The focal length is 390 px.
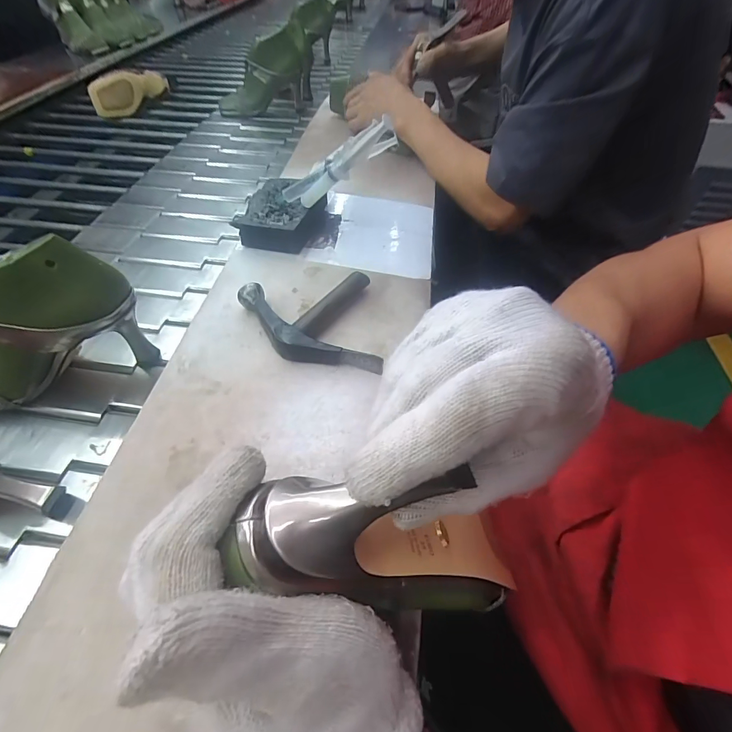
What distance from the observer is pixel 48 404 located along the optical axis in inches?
16.05

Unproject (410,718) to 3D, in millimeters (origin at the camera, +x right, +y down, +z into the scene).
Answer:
(18, 143, 156)

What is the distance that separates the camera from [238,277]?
452 millimetres

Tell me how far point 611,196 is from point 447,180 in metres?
0.26

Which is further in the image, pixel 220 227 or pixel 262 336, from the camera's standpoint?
pixel 220 227

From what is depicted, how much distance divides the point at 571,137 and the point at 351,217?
0.28 m

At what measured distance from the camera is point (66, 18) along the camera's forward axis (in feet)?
3.69

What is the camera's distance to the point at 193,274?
1.792 feet

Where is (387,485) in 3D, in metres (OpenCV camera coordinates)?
(0.008, 0.043, 0.139)

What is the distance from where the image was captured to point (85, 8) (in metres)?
1.15

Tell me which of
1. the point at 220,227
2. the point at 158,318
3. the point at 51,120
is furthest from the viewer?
the point at 51,120

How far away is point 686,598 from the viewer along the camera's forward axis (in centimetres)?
20.7

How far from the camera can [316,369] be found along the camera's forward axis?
0.37m

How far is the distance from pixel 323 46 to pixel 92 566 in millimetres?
1515

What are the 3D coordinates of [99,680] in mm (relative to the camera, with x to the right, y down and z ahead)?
(-151, 178, 219)

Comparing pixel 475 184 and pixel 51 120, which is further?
pixel 51 120

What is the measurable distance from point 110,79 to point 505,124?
913 mm

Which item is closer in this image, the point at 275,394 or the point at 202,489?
the point at 202,489

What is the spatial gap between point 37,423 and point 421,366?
0.42m

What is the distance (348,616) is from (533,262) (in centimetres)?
68.6

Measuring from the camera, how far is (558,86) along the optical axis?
17.61 inches

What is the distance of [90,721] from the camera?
0.685 ft

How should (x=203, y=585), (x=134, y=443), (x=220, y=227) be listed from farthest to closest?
(x=220, y=227)
(x=134, y=443)
(x=203, y=585)
